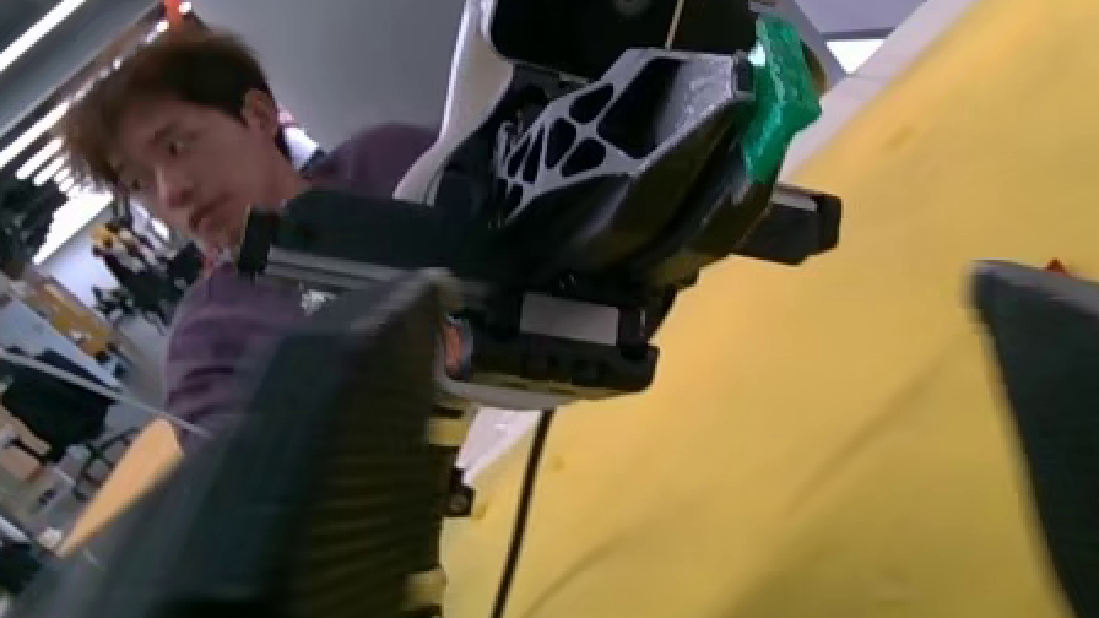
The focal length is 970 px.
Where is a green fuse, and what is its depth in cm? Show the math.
Pixel: (786, 94)
Endpoints: (775, 177), (792, 26)
Size in pixels = √((792 - 775)² + (177 - 26)²) = 152 px
Real size ≈ 2.1 cm
Depth = focal length · real size / size in pixels = 970 · 2.1 / 152 = 13.4 cm
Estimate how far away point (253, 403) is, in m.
0.07
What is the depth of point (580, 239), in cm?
17.5
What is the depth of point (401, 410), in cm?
8.8
